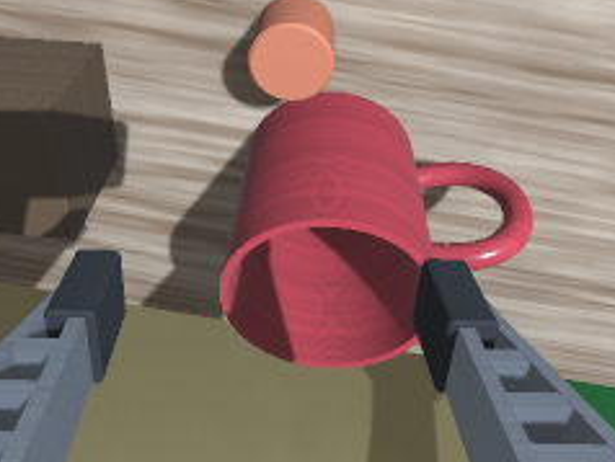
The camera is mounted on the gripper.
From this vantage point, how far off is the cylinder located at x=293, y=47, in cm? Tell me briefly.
Somewhere near 18.5 cm.
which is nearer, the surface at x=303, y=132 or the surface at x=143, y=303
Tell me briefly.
It looks like the surface at x=303, y=132 is nearer.
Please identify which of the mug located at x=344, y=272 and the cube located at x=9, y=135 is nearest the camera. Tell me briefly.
The cube is closer.
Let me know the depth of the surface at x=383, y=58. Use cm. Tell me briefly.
About 21.9 cm from the camera.
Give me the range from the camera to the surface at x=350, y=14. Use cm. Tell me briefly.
Its depth is about 20.7 cm.
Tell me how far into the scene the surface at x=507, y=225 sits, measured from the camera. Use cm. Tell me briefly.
Its depth is about 20.0 cm.
